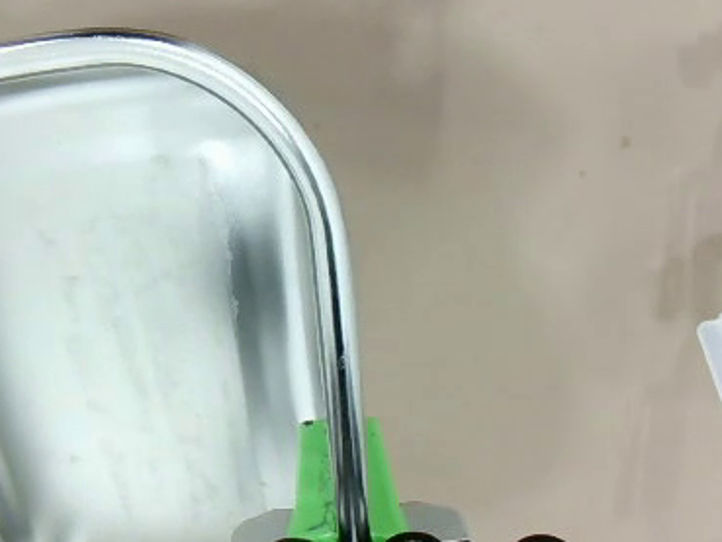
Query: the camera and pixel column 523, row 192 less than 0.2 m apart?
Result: nope
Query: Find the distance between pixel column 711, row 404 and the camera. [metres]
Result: approx. 0.370 m
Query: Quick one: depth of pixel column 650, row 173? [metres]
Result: approx. 0.333 m
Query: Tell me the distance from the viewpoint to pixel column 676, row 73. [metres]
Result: approx. 0.317 m
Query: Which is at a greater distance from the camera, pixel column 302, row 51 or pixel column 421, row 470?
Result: pixel column 421, row 470
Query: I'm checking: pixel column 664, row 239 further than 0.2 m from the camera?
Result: yep
